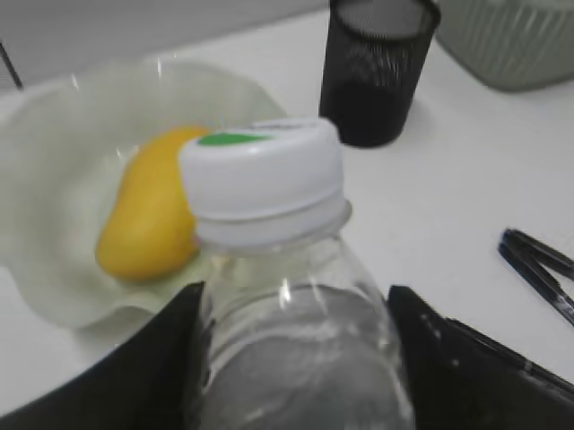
I need the actual distance from the spot at pixel column 296, row 50 to the spot at pixel column 410, row 30, not the on-screen one. Use a full sentence.
=> The estimated distance from the spot at pixel column 410, row 30 to the spot at pixel column 296, row 50 is 6.1 inches.
Given the spot at pixel column 82, row 67 and the spot at pixel column 410, row 30, return the one farther from the camera. Use a full sentence.
=> When the spot at pixel column 82, row 67 and the spot at pixel column 410, row 30 are compared by camera distance, the farther is the spot at pixel column 82, row 67.
What is the Euclidean distance between the spot at pixel column 214, row 377 and the spot at pixel column 82, row 67? Use a full sentence.
=> distance from the spot at pixel column 214, row 377 to the spot at pixel column 82, row 67 is roughly 15.5 inches
The spot at pixel column 286, row 52 and the spot at pixel column 141, row 285: which is further from the camera? Use a full sentence.
=> Between the spot at pixel column 141, row 285 and the spot at pixel column 286, row 52, the one that lies farther from the camera is the spot at pixel column 286, row 52.
Which is nearer to us in this shot, the spot at pixel column 214, row 377 or the spot at pixel column 296, row 50? Use a full sentence.
=> Depth-wise, of the spot at pixel column 214, row 377 and the spot at pixel column 296, row 50, the nearer is the spot at pixel column 214, row 377.
